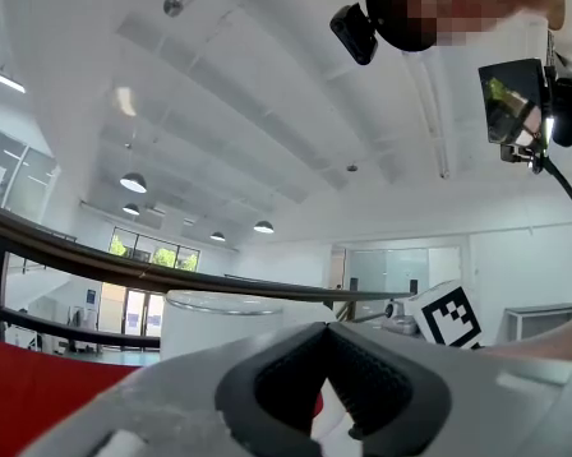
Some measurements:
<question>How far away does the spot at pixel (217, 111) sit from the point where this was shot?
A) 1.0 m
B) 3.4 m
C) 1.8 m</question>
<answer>B</answer>
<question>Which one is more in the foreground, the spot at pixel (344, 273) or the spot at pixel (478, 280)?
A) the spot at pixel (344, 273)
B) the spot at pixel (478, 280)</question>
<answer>B</answer>
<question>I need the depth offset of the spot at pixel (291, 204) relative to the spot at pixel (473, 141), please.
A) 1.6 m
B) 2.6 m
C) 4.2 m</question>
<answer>C</answer>
